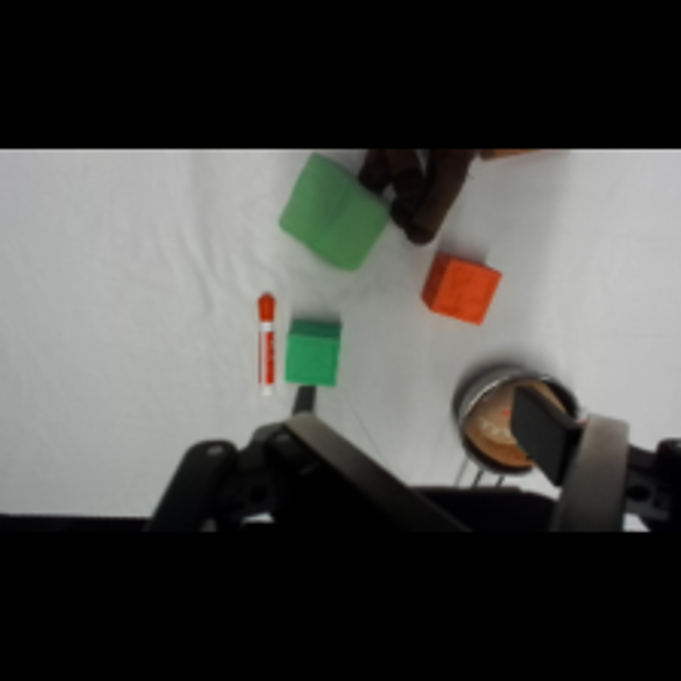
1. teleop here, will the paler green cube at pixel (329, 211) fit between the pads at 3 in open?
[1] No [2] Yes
1
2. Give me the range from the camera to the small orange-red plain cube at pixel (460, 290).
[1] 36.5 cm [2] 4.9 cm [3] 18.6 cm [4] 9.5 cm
1
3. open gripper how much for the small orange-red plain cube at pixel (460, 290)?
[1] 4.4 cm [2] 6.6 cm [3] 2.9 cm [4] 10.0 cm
2
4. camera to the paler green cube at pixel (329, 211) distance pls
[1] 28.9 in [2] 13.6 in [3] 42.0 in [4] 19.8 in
2
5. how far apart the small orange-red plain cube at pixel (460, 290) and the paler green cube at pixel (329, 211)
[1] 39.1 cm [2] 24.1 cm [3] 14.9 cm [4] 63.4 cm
3
